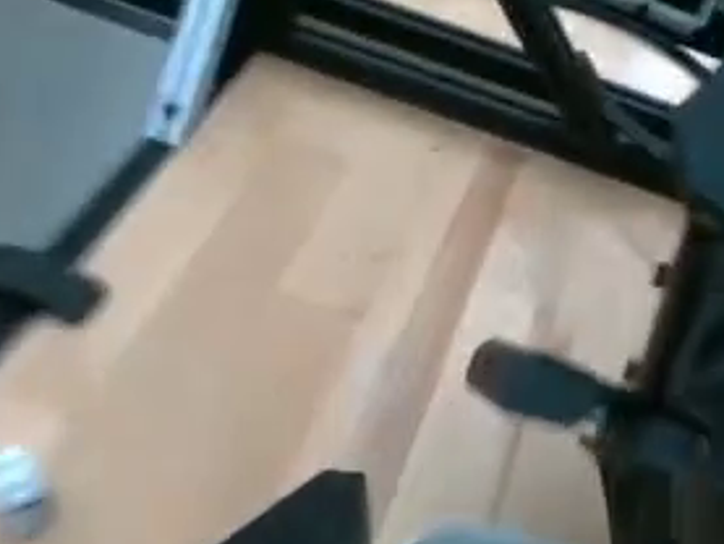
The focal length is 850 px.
Depth estimate for the point at 338,302, please. About 44 cm.
Please report the distance between the lens and the point at 492,192. Somewhere near 51 cm.
Estimate how far from the lens the point at 432,451 is. The point at 432,451 sits about 39 cm away.
is the point at 3,346 behind the point at 401,244 depth-wise
Reply YES or NO. NO
How far do you reckon the point at 401,244 is from the point at 296,228? It's about 6 cm.
